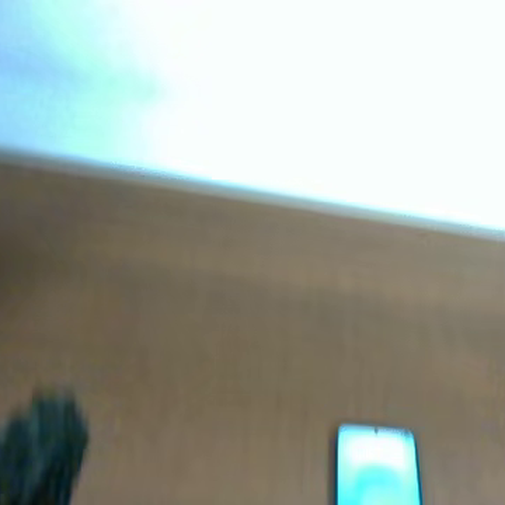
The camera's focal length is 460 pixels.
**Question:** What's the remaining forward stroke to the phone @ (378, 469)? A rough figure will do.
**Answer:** 20 centimeters from the fingertips.

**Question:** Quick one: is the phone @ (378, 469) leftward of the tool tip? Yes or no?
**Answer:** no

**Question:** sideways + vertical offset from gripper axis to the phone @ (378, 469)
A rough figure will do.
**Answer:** Shift 7 centimeters right and 27 centimeters down.

